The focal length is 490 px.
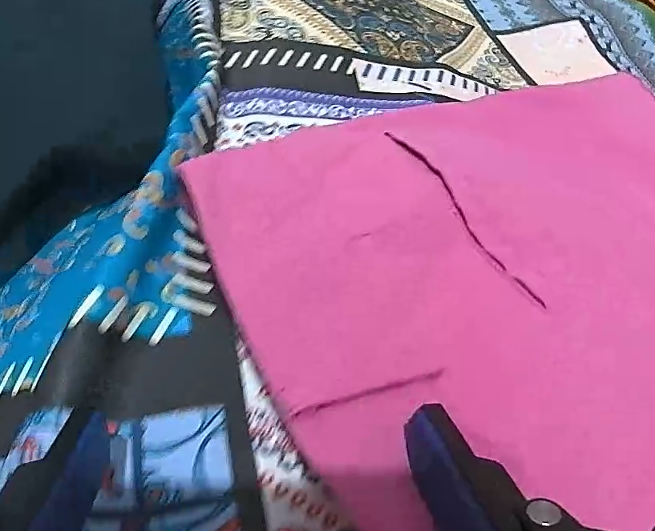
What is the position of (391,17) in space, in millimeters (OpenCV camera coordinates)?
(51, -178, 321)

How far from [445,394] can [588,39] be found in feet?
1.275

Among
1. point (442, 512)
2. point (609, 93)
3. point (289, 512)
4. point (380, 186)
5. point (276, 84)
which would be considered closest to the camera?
point (442, 512)

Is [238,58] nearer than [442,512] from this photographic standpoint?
No

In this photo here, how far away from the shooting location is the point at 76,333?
13.5 cm

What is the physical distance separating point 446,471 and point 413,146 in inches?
5.56

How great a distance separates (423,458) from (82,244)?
0.556 ft

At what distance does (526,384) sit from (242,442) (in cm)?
8.5

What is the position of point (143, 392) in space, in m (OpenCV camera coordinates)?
(-0.055, 0.039, 0.139)

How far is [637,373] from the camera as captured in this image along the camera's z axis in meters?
0.144

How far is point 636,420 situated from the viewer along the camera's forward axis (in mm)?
132

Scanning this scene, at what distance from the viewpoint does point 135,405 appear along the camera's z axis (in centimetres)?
13.6

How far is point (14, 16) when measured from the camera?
24.0 centimetres

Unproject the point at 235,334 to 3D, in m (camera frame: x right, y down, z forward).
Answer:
(-0.030, 0.022, 0.157)

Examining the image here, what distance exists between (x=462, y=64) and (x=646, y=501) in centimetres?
30.2

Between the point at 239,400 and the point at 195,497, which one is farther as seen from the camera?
the point at 239,400

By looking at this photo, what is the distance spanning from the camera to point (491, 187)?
0.622 ft

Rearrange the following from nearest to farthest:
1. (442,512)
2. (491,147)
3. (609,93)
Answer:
(442,512)
(491,147)
(609,93)

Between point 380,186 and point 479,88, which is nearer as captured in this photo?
point 380,186

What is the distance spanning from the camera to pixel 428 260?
0.528 feet

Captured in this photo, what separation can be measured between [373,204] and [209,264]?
6.4cm

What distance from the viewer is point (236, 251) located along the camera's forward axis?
15.5cm

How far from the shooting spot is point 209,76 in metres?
0.222
